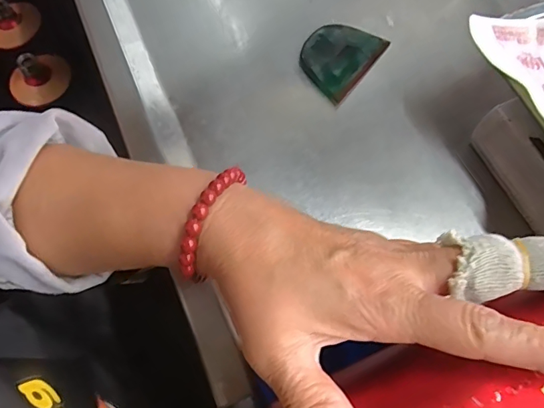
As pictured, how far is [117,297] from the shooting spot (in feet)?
1.581

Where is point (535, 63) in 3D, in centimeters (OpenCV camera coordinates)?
(19.2, -10.2, 33.2)

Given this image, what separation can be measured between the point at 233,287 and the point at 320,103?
1.940 ft

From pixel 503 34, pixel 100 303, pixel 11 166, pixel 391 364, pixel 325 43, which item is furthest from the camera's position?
pixel 100 303

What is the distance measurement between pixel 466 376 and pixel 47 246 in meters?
0.209

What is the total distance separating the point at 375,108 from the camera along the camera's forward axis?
72.8 cm

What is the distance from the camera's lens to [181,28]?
0.628 metres

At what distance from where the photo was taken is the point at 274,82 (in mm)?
713

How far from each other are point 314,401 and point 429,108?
620 mm

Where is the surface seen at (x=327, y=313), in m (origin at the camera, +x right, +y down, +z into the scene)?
(0.022, 0.044, 0.182)

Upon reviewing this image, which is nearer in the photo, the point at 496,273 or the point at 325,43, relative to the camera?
the point at 496,273

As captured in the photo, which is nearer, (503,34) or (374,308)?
(374,308)

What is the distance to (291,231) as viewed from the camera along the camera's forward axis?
202mm

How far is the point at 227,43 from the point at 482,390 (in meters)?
0.596

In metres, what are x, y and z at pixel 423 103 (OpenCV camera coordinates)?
(0.241, -0.159, 0.722)

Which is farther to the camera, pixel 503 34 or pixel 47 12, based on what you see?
pixel 47 12

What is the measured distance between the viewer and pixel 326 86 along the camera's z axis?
1.302 ft

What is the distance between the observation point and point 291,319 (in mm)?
180

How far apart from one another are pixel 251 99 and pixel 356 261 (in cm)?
58.2

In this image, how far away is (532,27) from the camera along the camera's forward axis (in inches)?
13.07

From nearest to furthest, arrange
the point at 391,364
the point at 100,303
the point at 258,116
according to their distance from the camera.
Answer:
1. the point at 391,364
2. the point at 100,303
3. the point at 258,116

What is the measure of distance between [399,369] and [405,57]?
58.2 cm

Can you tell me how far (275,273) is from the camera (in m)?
0.188
